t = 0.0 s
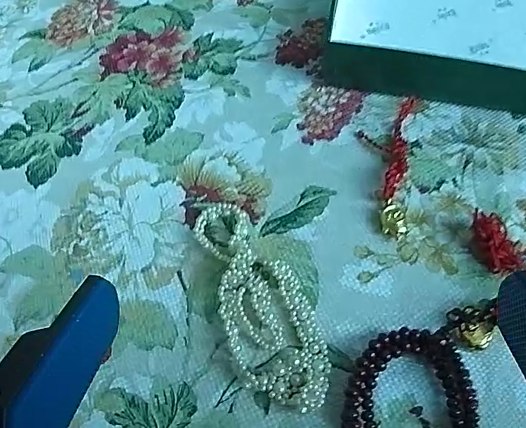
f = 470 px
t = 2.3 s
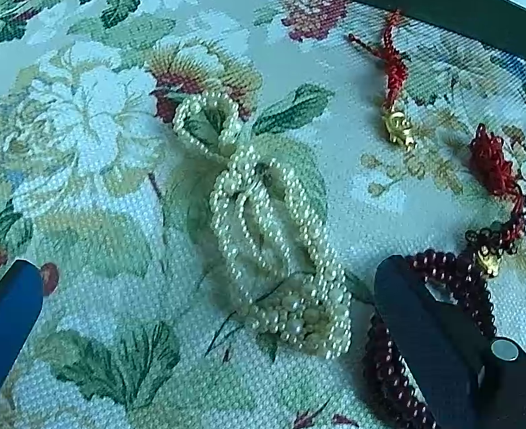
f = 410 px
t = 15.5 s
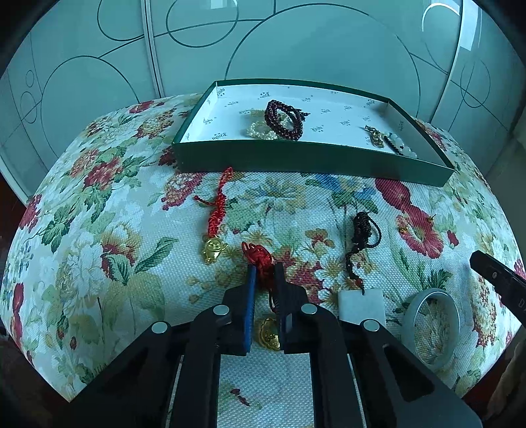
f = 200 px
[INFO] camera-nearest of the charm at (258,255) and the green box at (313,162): The charm.
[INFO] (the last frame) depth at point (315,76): 34.4 cm.
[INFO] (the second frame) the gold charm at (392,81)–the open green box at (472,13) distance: 9.0 cm.
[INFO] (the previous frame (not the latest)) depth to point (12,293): 8.9 cm.
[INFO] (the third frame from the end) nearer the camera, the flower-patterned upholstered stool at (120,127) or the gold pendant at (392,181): The gold pendant.
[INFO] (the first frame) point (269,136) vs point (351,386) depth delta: 8.4 cm.
